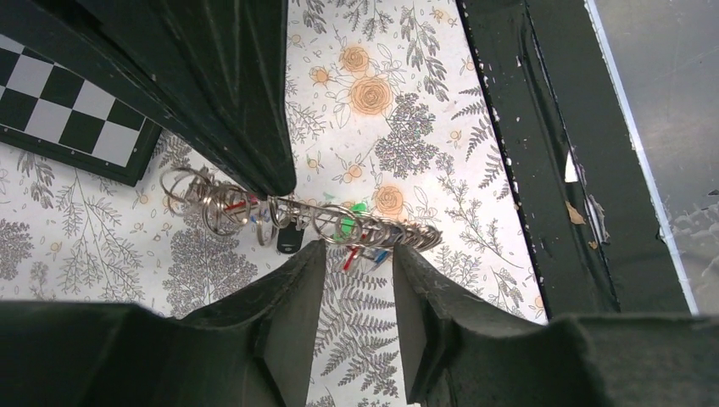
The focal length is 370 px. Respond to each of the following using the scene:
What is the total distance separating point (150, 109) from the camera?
9.7 cm

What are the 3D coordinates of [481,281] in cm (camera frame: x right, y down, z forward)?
(11.1, 6.8, 33.6)

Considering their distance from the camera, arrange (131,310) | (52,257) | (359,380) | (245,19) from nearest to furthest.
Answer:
(131,310) → (245,19) → (359,380) → (52,257)

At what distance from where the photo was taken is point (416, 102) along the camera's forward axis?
0.359 metres

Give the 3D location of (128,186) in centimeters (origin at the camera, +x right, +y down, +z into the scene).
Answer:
(-22.9, -2.0, 35.6)

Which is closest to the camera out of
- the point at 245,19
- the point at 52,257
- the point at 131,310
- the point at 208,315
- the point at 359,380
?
the point at 131,310

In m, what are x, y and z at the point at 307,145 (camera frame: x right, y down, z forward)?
(-0.053, -0.061, 0.356)

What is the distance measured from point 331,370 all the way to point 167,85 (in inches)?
11.78

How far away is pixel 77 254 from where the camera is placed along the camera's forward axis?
1.145ft

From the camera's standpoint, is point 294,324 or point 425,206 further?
point 425,206

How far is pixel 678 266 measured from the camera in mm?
329

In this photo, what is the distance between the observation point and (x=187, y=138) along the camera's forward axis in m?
0.105

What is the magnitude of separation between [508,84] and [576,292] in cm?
20.7

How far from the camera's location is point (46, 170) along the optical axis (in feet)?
1.182

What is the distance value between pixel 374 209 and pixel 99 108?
28.0 centimetres

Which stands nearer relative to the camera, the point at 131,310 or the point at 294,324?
the point at 131,310

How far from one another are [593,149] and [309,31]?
11.95 inches

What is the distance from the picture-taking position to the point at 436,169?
350 millimetres

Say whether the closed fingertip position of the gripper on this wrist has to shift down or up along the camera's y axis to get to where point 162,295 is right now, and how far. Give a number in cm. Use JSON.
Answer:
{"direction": "down", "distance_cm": 6.4}

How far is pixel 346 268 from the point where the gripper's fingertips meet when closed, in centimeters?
19.3

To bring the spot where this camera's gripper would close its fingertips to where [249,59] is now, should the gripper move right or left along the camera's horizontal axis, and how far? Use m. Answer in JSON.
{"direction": "left", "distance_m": 0.033}

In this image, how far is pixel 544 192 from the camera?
0.344 metres

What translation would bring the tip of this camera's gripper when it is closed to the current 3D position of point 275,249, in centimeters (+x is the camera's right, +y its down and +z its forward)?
(-7.8, 2.1, 19.5)

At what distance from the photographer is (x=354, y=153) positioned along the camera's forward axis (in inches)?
13.94

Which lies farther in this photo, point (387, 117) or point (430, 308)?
point (387, 117)

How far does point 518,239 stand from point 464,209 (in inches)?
2.25

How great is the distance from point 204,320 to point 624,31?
45.5cm
